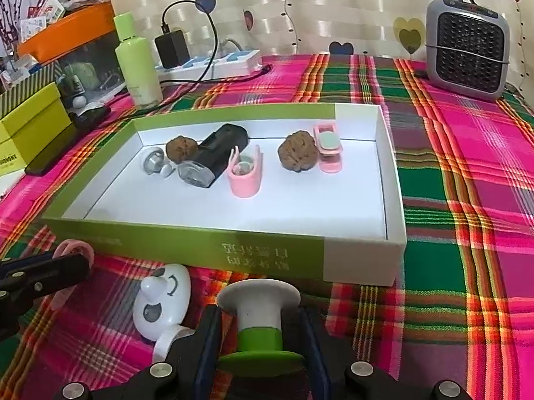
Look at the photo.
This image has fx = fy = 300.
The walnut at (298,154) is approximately 0.028m in width.
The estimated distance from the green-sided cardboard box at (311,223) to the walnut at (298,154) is 0.055m.
